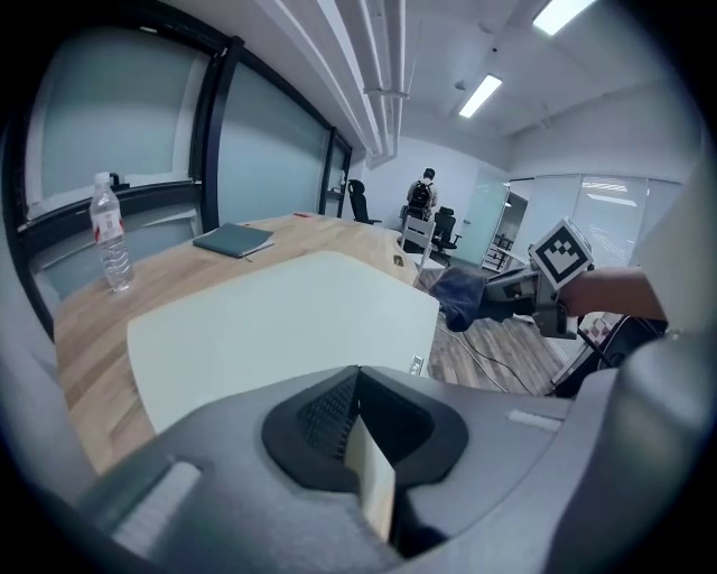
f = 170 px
quick q: the board near (280, 325) under 20cm from the cam? Yes or no?
yes
Camera-to-spot at (326, 200) range?
230cm
Is distance camera to the spot at (250, 242) smaller than 20cm? Yes or no?
no
Which sits in front relative to the camera, the spot at (487, 357) or the spot at (352, 237)?
the spot at (352, 237)
Which object has the greater depth, the spot at (226, 357) or the spot at (368, 355)?
the spot at (368, 355)
i need the depth for the spot at (353, 173)
280cm
Between the board near (280, 325) and the spot at (226, 357), what's the distance?
5cm
